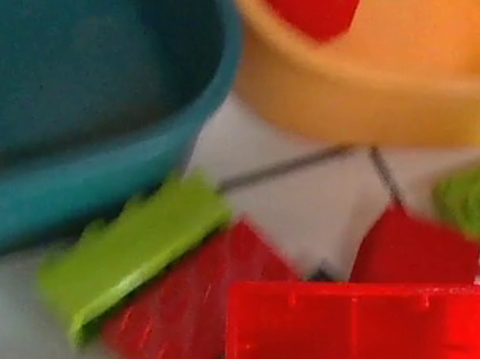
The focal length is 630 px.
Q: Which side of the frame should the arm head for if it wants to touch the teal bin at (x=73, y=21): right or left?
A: Left.
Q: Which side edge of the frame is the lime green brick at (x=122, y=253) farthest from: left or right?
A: Right.
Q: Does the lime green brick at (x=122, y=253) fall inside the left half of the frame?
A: Yes.
